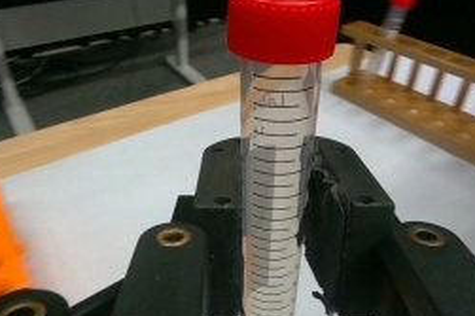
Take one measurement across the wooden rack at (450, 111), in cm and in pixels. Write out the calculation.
Real size: about 9.1 cm
Edge pixels: (439, 145), (468, 57)
Apparent size = sqrt((468 - 439)^2 + (145 - 57)^2) = 93 px
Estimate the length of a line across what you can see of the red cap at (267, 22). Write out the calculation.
Real size: about 1.7 cm
Edge pixels: (228, 22), (337, 22)
Apparent size = 337 - 228 = 109 px
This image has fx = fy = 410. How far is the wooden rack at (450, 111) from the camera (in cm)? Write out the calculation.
Depth = focal length * real size / apparent size = 410 * 9.1 / 93 = 40.1 cm
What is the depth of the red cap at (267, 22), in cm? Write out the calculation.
Depth = focal length * real size / apparent size = 410 * 1.7 / 109 = 6.4 cm
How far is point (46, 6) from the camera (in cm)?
152.0
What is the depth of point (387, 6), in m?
1.23
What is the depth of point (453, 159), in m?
0.41
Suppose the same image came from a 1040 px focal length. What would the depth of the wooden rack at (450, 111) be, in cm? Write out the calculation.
Depth = focal length * real size / apparent size = 1040 * 9.1 / 93 = 101.8 cm
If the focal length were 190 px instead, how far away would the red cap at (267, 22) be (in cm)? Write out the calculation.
Depth = focal length * real size / apparent size = 190 * 1.7 / 109 = 3.0 cm
